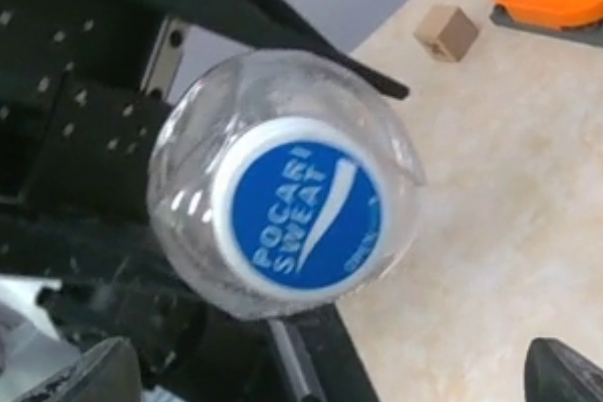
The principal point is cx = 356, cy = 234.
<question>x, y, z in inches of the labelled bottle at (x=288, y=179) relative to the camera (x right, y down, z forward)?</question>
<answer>(-0.4, -0.3, 5.5)</answer>
